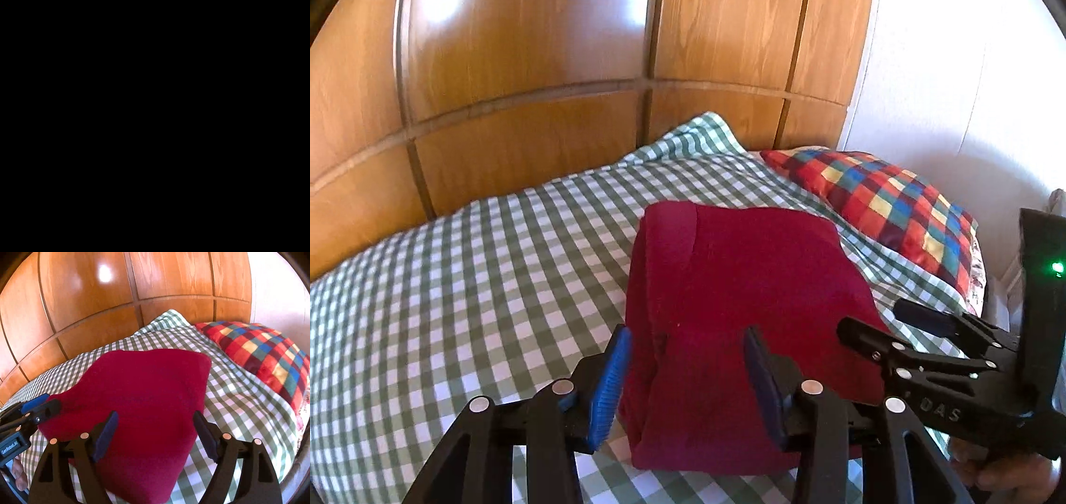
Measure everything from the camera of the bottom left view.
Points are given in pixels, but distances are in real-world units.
How far does the spot at pixel (134,430) sit from the spot at pixel (138,282)?
49.7 cm

Please give distance of the spot at pixel (110,289) from the spot at pixel (205,364).
43.7 cm

Tell me the distance from the camera to the spot at pixel (199,453).
13.5 cm

Please compute the straight-line distance between the spot at pixel (96,346) and the spot at pixel (220,376).
49.3 cm

Which of the two, the spot at pixel (134,430) or the spot at pixel (138,282), is further from the camera?
the spot at pixel (138,282)

